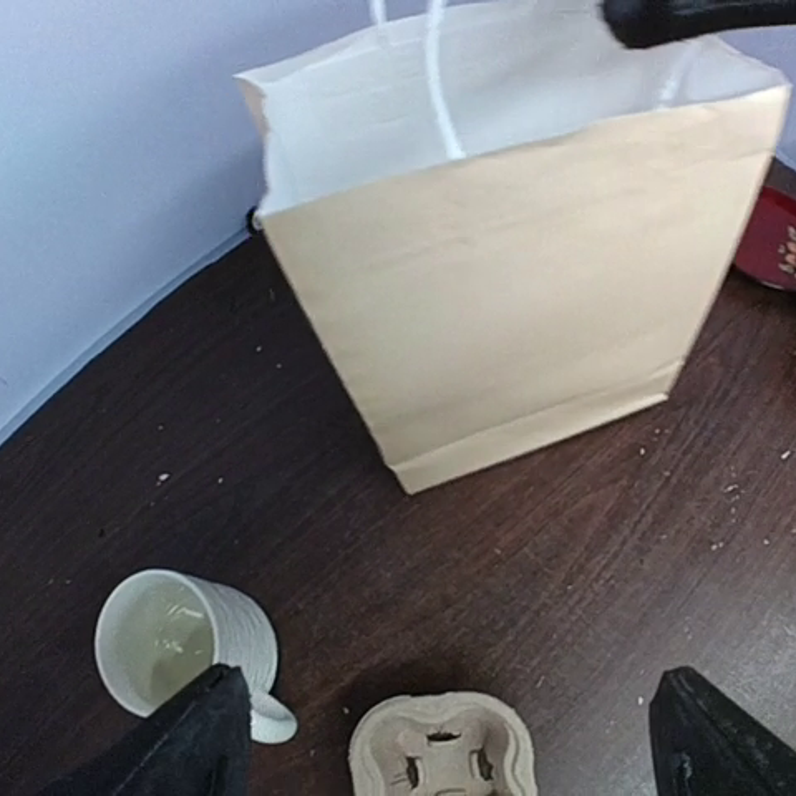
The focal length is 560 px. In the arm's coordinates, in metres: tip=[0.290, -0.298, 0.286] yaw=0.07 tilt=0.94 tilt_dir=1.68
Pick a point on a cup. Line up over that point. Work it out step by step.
Cup: pixel (168, 622)
Where the gripper would land: (474, 704)
Gap right in the image ≈ -0.207 m
Gap up in the image ≈ 0.040 m
Image right, in the arm's axes = (cos(yaw), sin(yaw)) = (cos(0.07), sin(0.07)) = (0.998, 0.070)
Image up, in the arm's axes = (-sin(yaw), cos(yaw)) = (-0.070, 0.998)
Move = gap right * image right + gap up * image up = -0.207 * (0.998, 0.070) + 0.040 * (-0.070, 0.998) = (-0.209, 0.025) m
Target = tip + move = (0.290, -0.298) + (-0.209, 0.025) = (0.081, -0.273) m
Distance to move = sqrt((-0.209)^2 + 0.025^2) = 0.210 m
Lined up to begin with (within 0.02 m)? 0.210 >= 0.02, so no
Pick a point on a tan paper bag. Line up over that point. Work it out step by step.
Tan paper bag: pixel (506, 208)
Where the gripper would land: (474, 704)
Gap right in the image ≈ 0.017 m
Gap up in the image ≈ 0.148 m
Image right, in the arm's axes = (cos(yaw), sin(yaw)) = (cos(0.07), sin(0.07)) = (0.998, 0.070)
Image up, in the arm's axes = (-sin(yaw), cos(yaw)) = (-0.070, 0.998)
Move = gap right * image right + gap up * image up = 0.017 * (0.998, 0.070) + 0.148 * (-0.070, 0.998) = (0.007, 0.149) m
Target = tip + move = (0.290, -0.298) + (0.007, 0.149) = (0.297, -0.149) m
Distance to move = sqrt(0.007^2 + 0.149^2) = 0.149 m
Lined up to begin with (within 0.02 m)? 0.149 >= 0.02, so no
